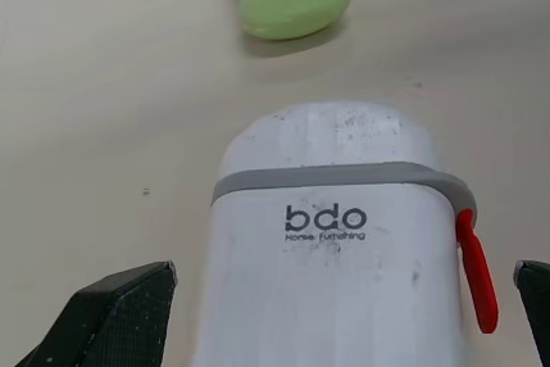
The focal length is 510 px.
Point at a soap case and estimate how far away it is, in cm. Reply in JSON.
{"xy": [332, 341], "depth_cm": 11.6}
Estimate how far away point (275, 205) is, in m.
0.138
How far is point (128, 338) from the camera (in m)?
0.079
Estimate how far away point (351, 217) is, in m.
0.132
